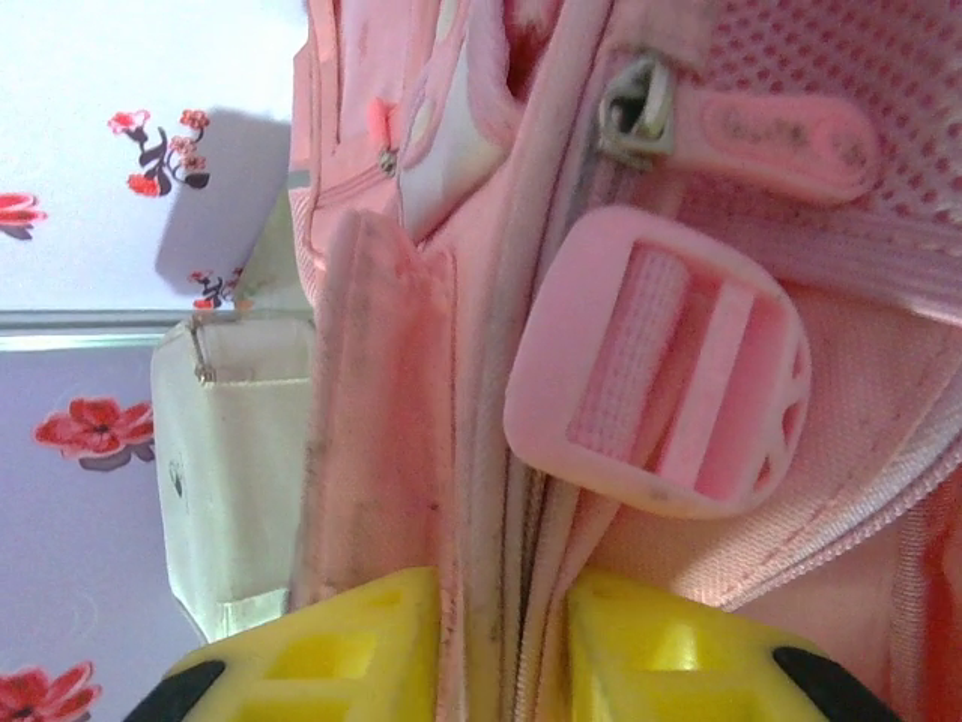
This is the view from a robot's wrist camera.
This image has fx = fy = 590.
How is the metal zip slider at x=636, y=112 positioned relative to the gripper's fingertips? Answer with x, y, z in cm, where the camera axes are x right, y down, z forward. (1.8, -6.9, -1.7)
